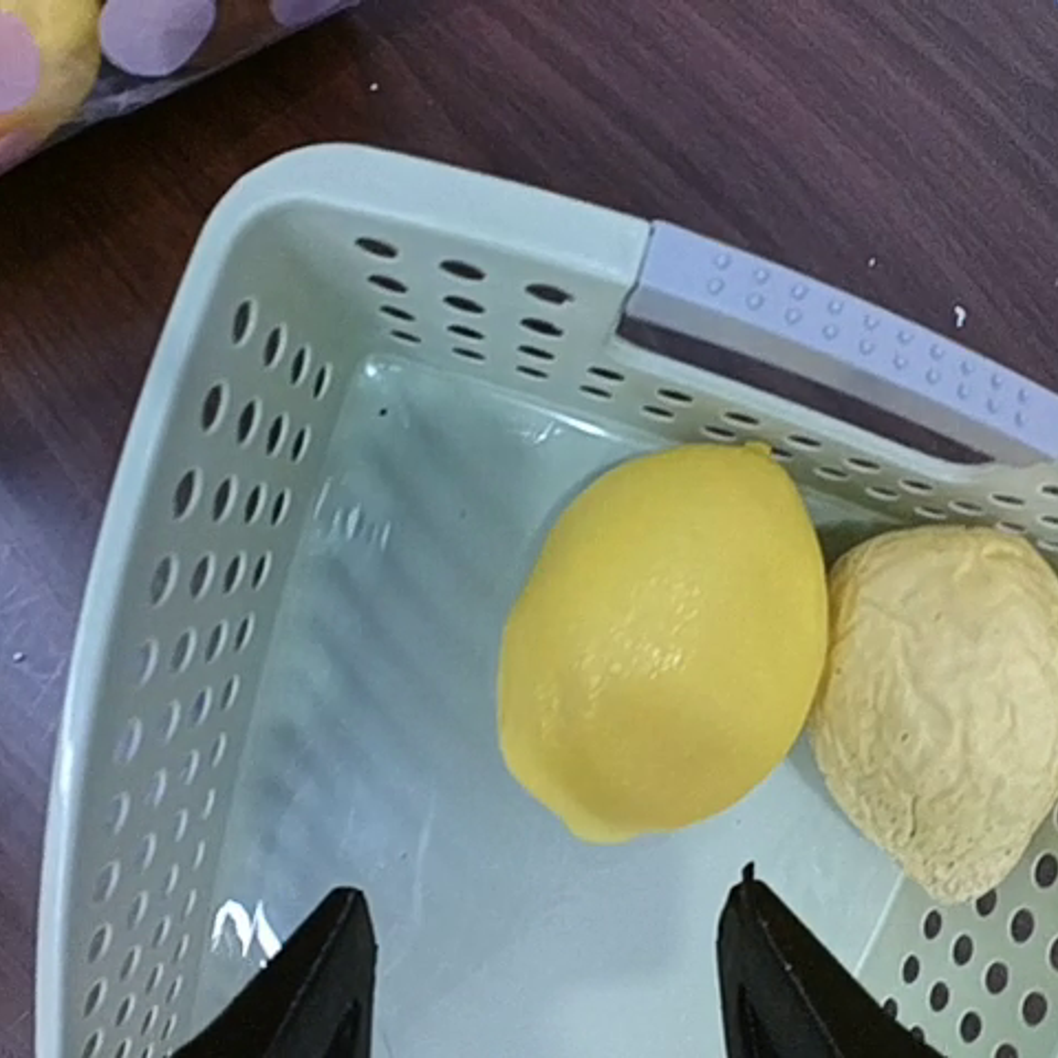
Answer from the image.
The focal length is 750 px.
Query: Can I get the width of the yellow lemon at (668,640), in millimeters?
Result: Approximately 64 mm
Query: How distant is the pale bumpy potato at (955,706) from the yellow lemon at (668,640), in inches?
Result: Approximately 2.2 in
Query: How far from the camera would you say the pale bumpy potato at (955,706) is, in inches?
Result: Approximately 4.8 in
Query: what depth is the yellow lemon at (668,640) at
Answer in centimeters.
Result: Approximately 12.9 cm
